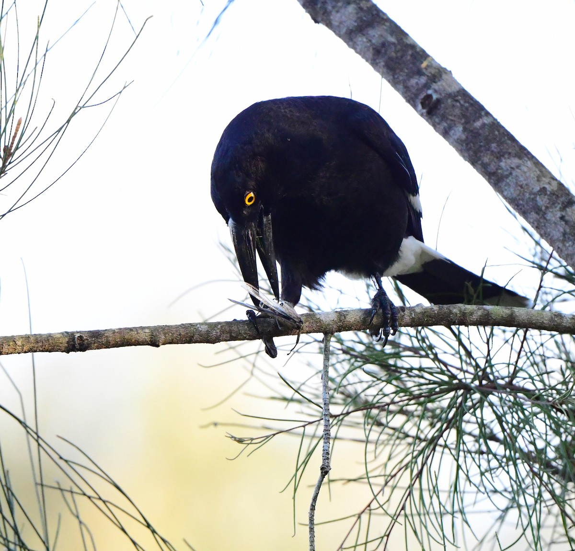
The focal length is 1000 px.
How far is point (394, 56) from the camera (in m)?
0.631
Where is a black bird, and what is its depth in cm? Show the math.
Location: (331, 204)
Edge pixels: (223, 132), (526, 305)
Apparent span = √((526 - 223)² + (305 - 132)²) = 349 px
True span ≈ 24.0 cm
Depth = focal length × true span / apparent span = 1000 × 24.0 / 349 = 68.8 cm
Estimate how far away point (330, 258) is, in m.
0.708
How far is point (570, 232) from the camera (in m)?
0.565
